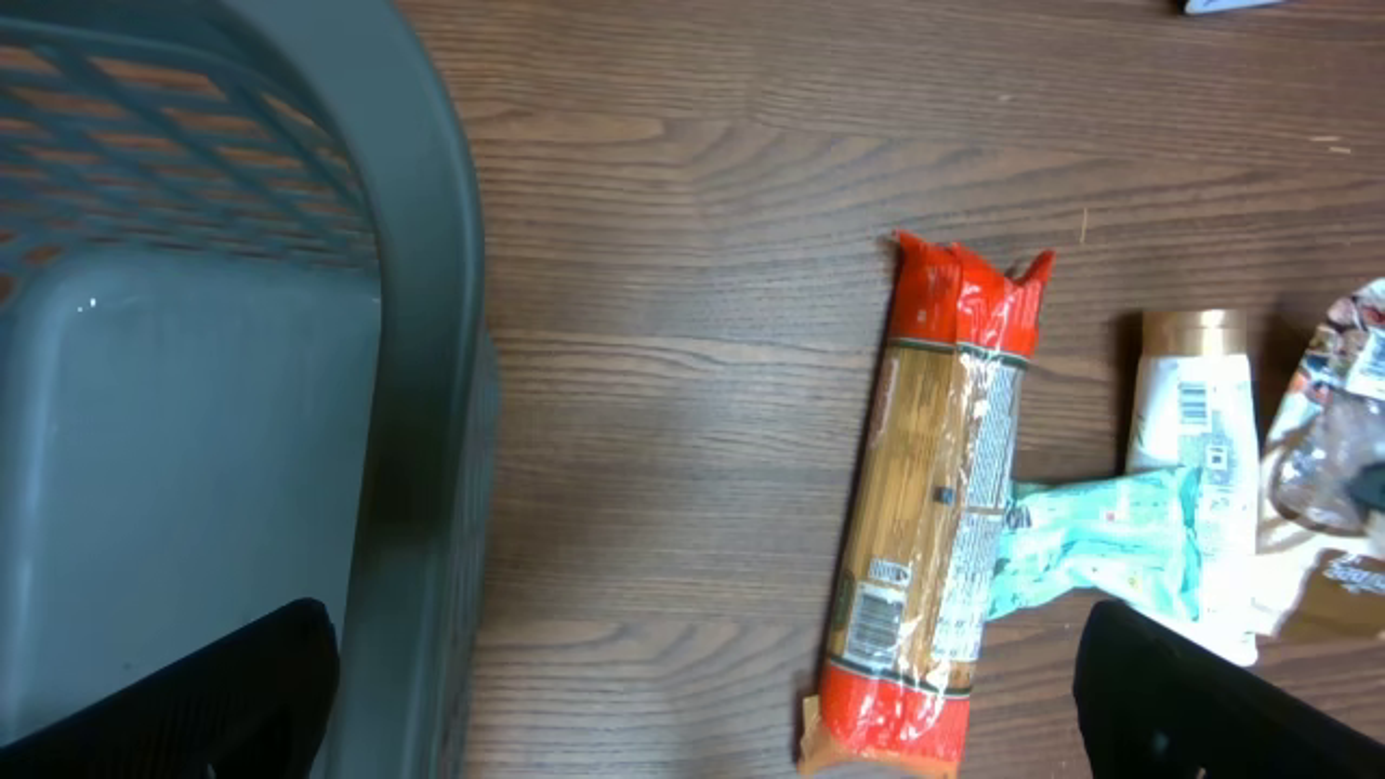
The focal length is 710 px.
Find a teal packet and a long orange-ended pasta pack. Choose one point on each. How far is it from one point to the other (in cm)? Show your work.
Teal packet: pixel (1098, 533), depth ≈ 38.8 cm
Long orange-ended pasta pack: pixel (888, 713), depth ≈ 37.6 cm
Gap across the image ≈ 15.3 cm
Depth gap = 38.8 − 37.6 = 1.2 cm
Straight-line distance = √(gap across the image² + depth gap²) = √(15.3² + 1.2²) = 15.3 cm
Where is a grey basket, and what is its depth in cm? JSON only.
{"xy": [239, 163], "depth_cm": 21.4}
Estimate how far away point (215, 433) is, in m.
0.360
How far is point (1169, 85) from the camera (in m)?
0.420
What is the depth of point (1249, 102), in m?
0.424
